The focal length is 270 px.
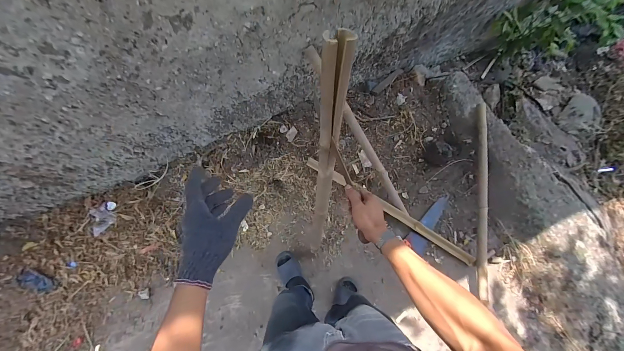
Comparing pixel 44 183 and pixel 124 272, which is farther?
pixel 124 272

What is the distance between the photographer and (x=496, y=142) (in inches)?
61.14

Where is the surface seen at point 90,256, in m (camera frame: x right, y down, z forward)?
(-1.149, 0.419, 1.392)

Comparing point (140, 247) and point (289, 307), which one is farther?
point (140, 247)

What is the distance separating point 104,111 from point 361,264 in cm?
133.9

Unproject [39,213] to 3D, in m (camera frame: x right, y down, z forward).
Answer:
(-1.402, 0.193, 1.379)

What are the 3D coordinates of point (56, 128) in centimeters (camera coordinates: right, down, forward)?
(-92.5, -16.9, 96.9)

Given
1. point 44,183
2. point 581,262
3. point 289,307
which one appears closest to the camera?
point 289,307

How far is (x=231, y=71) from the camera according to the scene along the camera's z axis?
1.11m

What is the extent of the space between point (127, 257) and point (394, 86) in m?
1.80

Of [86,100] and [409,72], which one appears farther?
[409,72]

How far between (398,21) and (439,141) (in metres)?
0.71

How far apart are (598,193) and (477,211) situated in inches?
35.09

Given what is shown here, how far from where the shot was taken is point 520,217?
145.3cm

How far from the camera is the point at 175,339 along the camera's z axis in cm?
35.2

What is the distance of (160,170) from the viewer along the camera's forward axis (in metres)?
1.52

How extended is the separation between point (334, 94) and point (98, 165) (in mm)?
1278

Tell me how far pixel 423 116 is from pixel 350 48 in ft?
4.36

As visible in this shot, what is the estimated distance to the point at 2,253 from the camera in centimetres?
132.1

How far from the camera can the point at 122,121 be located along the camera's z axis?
1078mm

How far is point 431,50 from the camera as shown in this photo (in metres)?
1.77

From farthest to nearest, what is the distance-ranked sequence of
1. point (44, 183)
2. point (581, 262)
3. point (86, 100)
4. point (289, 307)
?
point (581, 262) > point (44, 183) > point (86, 100) > point (289, 307)

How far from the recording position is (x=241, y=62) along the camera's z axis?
109.1 centimetres
